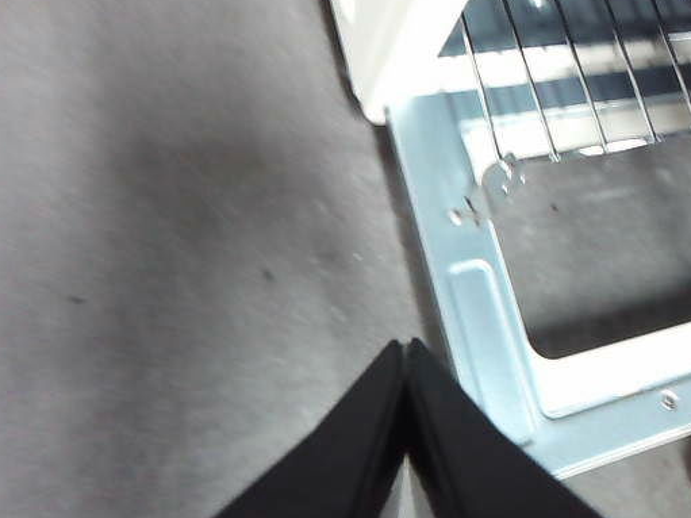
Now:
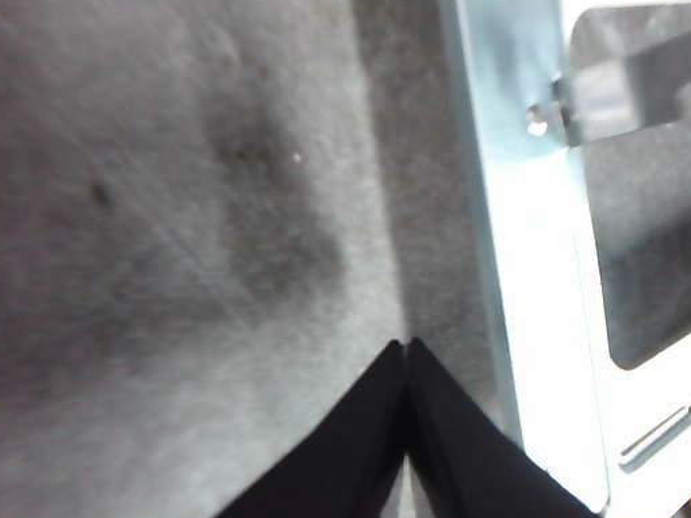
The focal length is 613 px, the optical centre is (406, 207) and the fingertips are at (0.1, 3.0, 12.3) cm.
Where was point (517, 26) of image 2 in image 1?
[437, 176]
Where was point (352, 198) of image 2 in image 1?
[390, 276]
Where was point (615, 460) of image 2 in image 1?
[542, 414]
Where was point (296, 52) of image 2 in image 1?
[357, 207]
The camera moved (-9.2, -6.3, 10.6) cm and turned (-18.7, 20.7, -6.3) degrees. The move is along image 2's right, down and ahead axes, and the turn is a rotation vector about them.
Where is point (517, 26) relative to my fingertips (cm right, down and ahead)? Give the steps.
In image 1: (437, 176)
Lens distortion: small
With the camera's turn undone = (437, 176) rotated by (18.7, -20.7, 6.3) degrees = (217, -54)
Parallax in x = 217 - 517 = -300 px
Pixels from centre = 217 - 406 = -189 px
Depth = (focal length * move right - pixels from centre * move ahead) / parallax = (613 * (-9.2) - (-189) * 10.6) / (-300) = (-5639.6 - (-2003.4)) / (-300) = -3636.2 / (-300) = 12.1 cm
Right of the camera = (x - centre x) * depth / focal length = (517 - 406) * 12.1 / 613 = 2.2 cm
Down from the camera = (y - centre y) * depth / focal length = (26 - 207) * 12.1 / 613 = -3.6 cm
Offset = (right, down, depth) - fingertips = (2.2, -3.6, 12.1) - (0.1, 3.0, 12.3) = (2.1, -6.6, -0.2) cm
If I closed now, would that point be between the fingertips? no
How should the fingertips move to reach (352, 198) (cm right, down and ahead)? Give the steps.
In image 1: (390, 276)
Lens distortion: small
With the camera's turn undone = (390, 276) rotated by (18.7, -20.7, 6.3) degrees = (155, 53)
Parallax in x = 155 - 352 = -197 px
Pixels from centre = 155 - 406 = -251 px
Depth = (focal length * move right - pixels from centre * move ahead) / parallax = (613 * (-9.2) - (-251) * 10.6) / (-197) = (-5639.6 - (-2660.6)) / (-197) = -2979 / (-197) = 15.1 cm
Right of the camera = (x - centre x) * depth / focal length = (352 - 406) * 15.1 / 613 = -1.3 cm
Down from the camera = (y - centre y) * depth / focal length = (198 - 207) * 15.1 / 613 = -0.2 cm
Offset = (right, down, depth) - fingertips = (-1.3, -0.2, 15.1) - (0.1, 3.0, 12.3) = (-1.4, -3.2, 2.8) cm
If I closed now, would that point be between the fingertips? no
